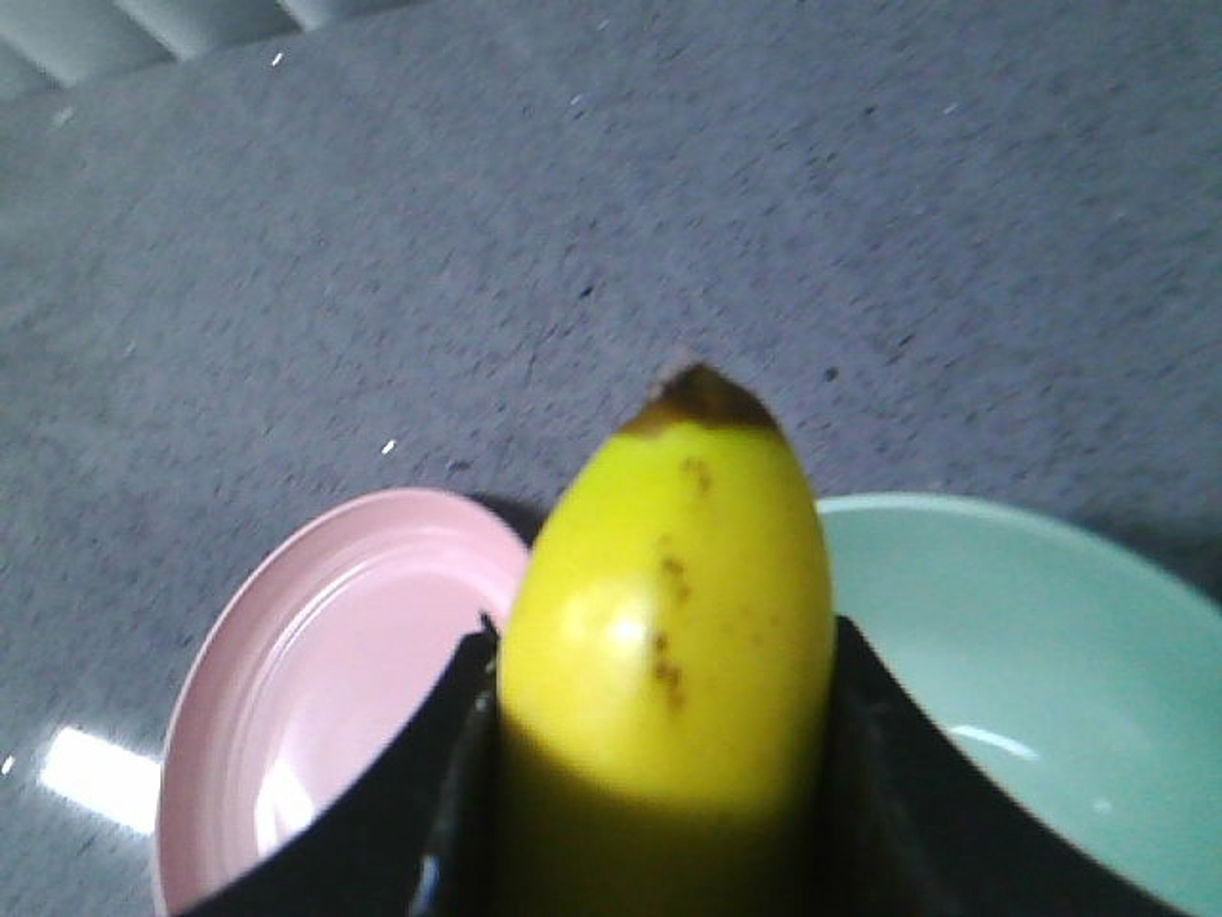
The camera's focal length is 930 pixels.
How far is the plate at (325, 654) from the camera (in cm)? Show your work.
Real size ≈ 19.0 cm
Opposite edges: (155, 836), (468, 499)
Apparent size = √((468 - 155)² + (836 - 499)²) = 460 px
Depth = focal length · real size / apparent size = 930 · 19.0 / 460 = 38.4 cm
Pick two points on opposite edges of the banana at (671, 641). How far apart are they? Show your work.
Real size ≈ 3.3 cm
Opposite edges: (505, 639), (833, 644)
Apparent size = √((833 - 505)² + (644 - 639)²) = 328 px
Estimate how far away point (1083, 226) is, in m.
0.333
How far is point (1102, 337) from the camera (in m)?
0.313
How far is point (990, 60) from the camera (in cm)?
38.0
